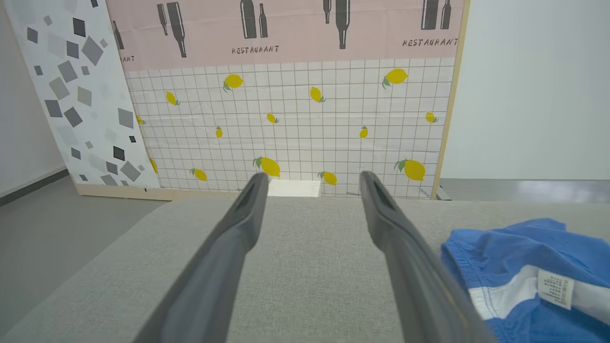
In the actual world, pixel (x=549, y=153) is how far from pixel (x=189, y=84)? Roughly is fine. The estimated distance from pixel (x=189, y=84) to pixel (x=549, y=153) is 157 centimeters.
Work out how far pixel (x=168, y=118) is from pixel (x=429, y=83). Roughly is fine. The distance of pixel (x=168, y=118) from pixel (x=429, y=83) is about 104 centimeters.
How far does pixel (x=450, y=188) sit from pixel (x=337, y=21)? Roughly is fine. Going straight from pixel (x=337, y=21) to pixel (x=450, y=188) covers 91 centimeters.
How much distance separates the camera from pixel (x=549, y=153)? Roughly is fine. The depth of pixel (x=549, y=153) is 98 centimeters.
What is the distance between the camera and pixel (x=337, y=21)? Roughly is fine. Looking through the camera, pixel (x=337, y=21) is about 77 centimeters away.
